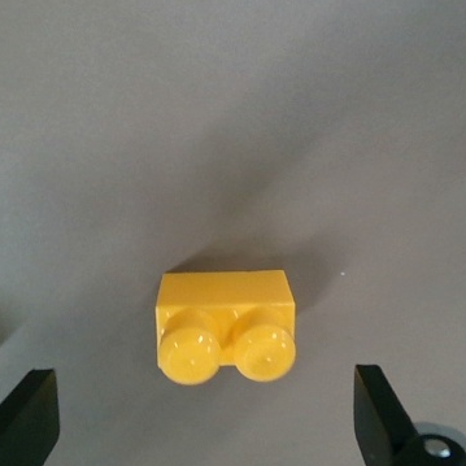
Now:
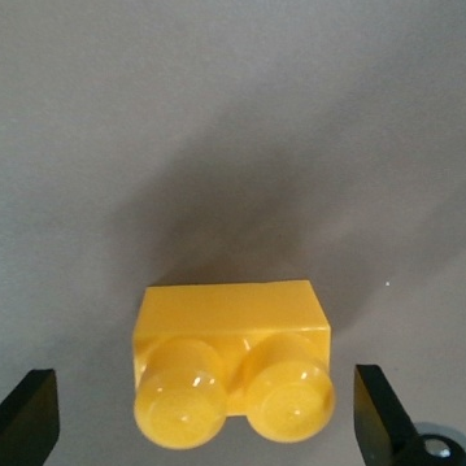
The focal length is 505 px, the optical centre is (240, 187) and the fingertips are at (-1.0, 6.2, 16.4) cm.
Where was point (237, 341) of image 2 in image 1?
[228, 311]
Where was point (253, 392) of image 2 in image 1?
[239, 347]
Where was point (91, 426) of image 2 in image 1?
[120, 377]
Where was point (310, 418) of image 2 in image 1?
[278, 364]
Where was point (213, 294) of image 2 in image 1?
[212, 279]
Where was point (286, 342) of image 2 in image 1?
[263, 313]
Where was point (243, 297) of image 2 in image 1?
[233, 282]
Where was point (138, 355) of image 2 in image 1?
[159, 320]
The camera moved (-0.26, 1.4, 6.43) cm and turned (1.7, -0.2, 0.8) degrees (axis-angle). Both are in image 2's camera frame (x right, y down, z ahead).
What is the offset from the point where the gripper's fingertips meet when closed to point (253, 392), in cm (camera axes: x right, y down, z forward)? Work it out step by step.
Same point in image 1: (239, 347)
Lens distortion: small
With the camera's turn undone = (239, 347) rotated by (-1.7, 0.2, -0.8) degrees = (243, 364)
Shift in y = 364 - 392 = -28 px
Pixels from centre = 364 - 187 = 177 px
Depth = (focal length × move down - pixels from centre × move ahead) / shift = (505 × 1.4 - 177 × 6.43) / (-28) = (707 - 1138.11) / (-28) = -431.11 / (-28) = 15.4 cm
Right of the camera = (x - centre x) × depth / focal length = (253 - 240) × 15.4 / 505 = 0.4 cm
Down from the camera = (y - centre y) × depth / focal length = (392 - 187) × 15.4 / 505 = 6.3 cm
Offset = (right, down, depth) - fingertips = (0.4, 6.3, 15.4) - (-1.0, 6.2, 16.4) = (1.4, 0.1, -1.0) cm
Between the fingers? yes
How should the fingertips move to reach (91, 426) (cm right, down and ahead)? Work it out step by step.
Same point in image 1: (120, 377)
Lens distortion: small
With the camera's turn undone = (120, 377) rotated by (-1.7, 0.2, -0.8) degrees = (123, 396)
Shift in x = 123 - 91 = 32 px
Pixels from centre = 123 - 240 = -117 px
Depth = (focal length × move right - pixels from centre × move ahead) / shift = (505 × (-0.26) - (-117) × 6.43) / 32 = (-131.3 - (-752.31)) / 32 = 621.01 / 32 = 19.4 cm
Right of the camera = (x - centre x) × depth / focal length = (91 - 240) × 19.4 / 505 = -5.7 cm
Down from the camera = (y - centre y) × depth / focal length = (426 - 187) × 19.4 / 505 = 9.2 cm
Offset = (right, down, depth) - fingertips = (-5.7, 9.2, 19.4) - (-1.0, 6.2, 16.4) = (-4.7, 3.0, 3.0) cm
Between the fingers? no
